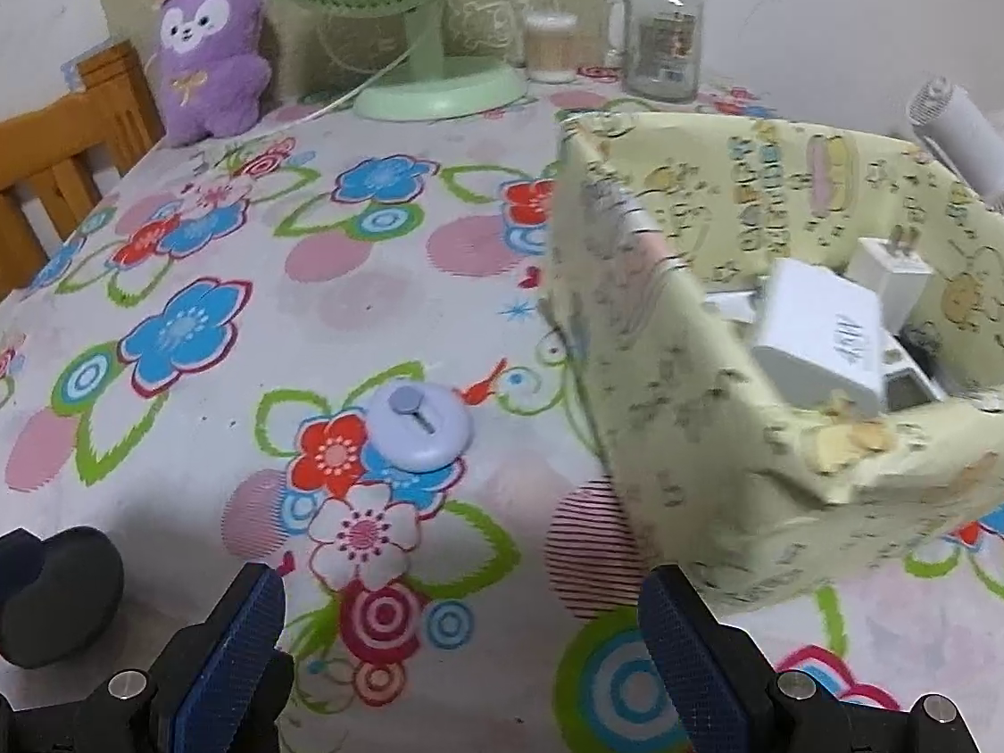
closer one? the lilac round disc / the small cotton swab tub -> For the lilac round disc versus the small cotton swab tub, closer to the camera is the lilac round disc.
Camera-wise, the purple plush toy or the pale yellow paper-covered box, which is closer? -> The nearer to the camera, of the purple plush toy and the pale yellow paper-covered box, is the pale yellow paper-covered box.
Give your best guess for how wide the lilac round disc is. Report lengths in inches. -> The real width of the lilac round disc is roughly 1.5 inches.
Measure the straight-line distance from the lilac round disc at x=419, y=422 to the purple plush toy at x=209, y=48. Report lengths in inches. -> Measured point to point, the lilac round disc and the purple plush toy are 19.7 inches apart.
